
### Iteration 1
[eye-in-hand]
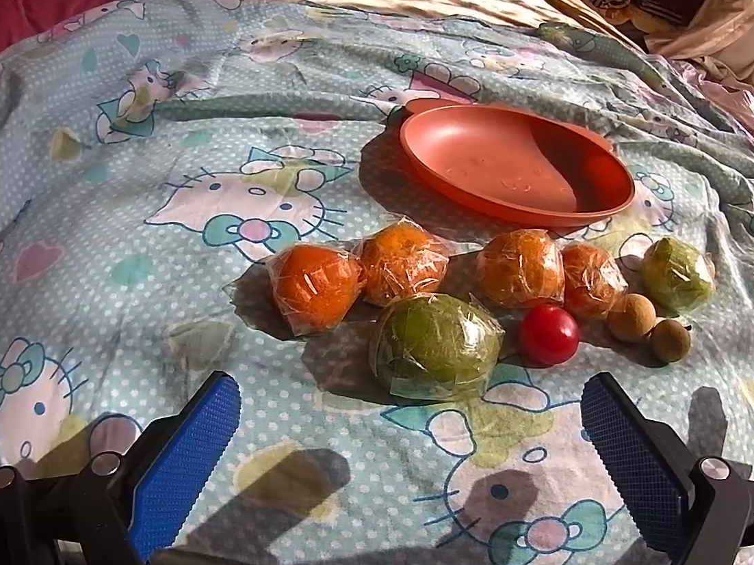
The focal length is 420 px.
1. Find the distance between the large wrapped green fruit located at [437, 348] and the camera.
0.155m
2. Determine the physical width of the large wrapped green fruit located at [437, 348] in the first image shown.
0.051m

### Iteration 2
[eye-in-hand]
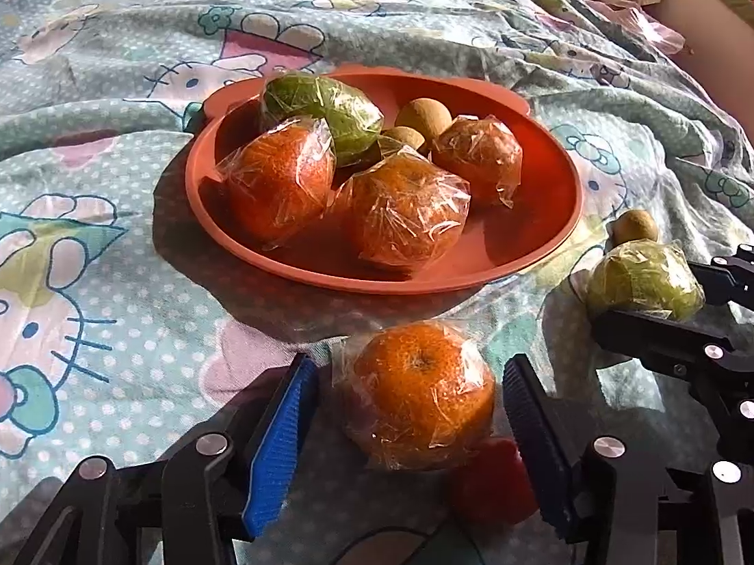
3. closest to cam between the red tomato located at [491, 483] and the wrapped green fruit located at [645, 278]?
The red tomato
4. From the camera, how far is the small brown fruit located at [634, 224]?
0.177m
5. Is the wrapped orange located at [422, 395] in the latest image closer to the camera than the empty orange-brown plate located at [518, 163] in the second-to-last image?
Yes
